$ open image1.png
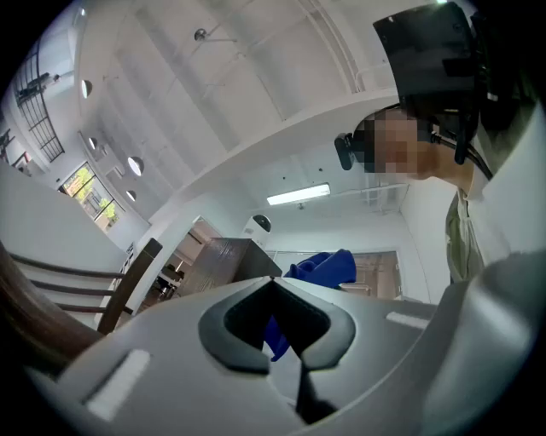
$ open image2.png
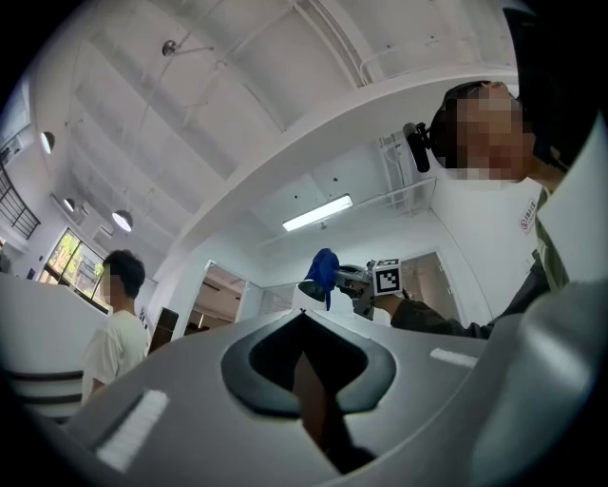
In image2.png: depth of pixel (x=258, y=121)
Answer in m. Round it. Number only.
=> 1.6
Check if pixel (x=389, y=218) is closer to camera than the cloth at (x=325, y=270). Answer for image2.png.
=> No
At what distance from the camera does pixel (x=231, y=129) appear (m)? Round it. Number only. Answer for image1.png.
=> 2.2
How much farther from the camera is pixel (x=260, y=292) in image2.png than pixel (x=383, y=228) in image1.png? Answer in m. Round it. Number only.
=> 1.1
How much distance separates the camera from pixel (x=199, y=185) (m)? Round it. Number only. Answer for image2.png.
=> 2.3
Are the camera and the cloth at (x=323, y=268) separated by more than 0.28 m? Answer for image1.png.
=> No
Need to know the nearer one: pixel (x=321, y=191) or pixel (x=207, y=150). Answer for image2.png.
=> pixel (x=207, y=150)
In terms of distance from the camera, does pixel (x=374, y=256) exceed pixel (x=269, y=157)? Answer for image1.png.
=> Yes
